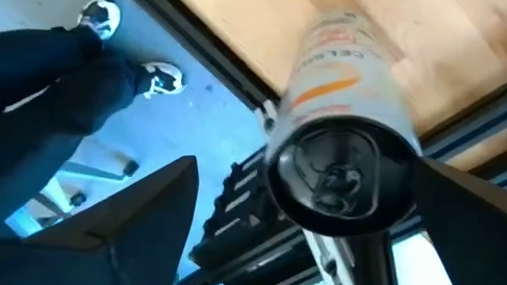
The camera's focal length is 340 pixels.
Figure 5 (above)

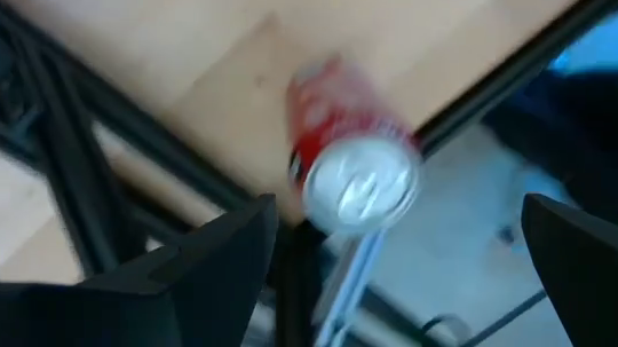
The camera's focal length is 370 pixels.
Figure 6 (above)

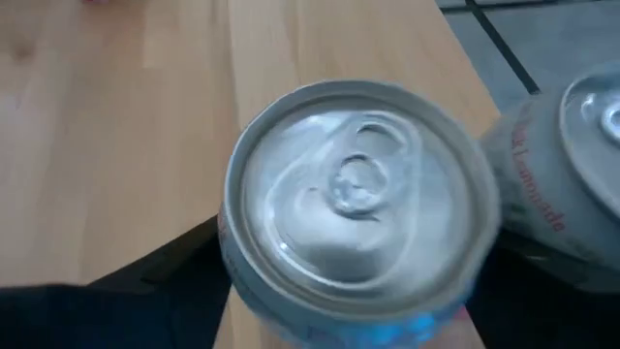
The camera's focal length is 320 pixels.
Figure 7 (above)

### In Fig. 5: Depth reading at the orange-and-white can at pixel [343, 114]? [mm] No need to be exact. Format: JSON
{"value_mm": 102}

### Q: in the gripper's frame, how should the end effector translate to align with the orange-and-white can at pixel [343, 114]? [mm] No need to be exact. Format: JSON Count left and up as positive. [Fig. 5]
{"left_mm": -8, "up_mm": 20}

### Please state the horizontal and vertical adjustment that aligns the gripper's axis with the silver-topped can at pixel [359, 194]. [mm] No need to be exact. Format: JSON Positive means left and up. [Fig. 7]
{"left_mm": -2, "up_mm": 23}

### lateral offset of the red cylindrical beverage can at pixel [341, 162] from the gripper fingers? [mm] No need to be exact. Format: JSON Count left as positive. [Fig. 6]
{"left_mm": 20}

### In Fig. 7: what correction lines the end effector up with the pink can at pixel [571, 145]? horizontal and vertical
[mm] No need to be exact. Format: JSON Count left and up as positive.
{"left_mm": -60, "up_mm": 34}

